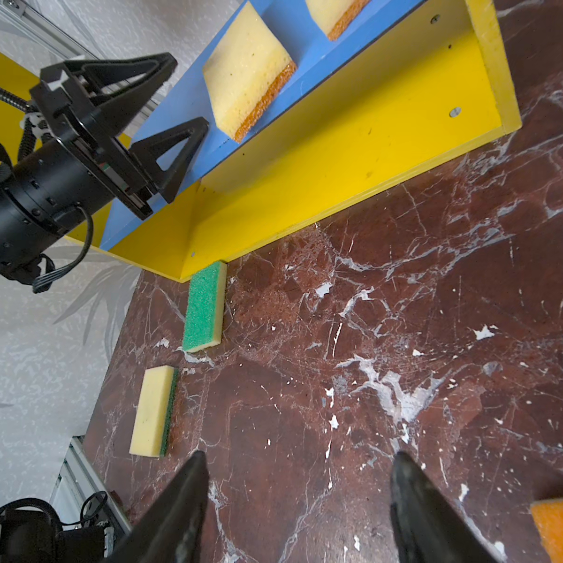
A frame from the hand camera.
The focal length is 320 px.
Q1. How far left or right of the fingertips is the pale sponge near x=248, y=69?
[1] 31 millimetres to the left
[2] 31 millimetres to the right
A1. 1

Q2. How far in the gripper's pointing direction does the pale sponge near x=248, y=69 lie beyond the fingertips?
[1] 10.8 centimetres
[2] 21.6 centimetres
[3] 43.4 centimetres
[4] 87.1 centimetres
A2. 2

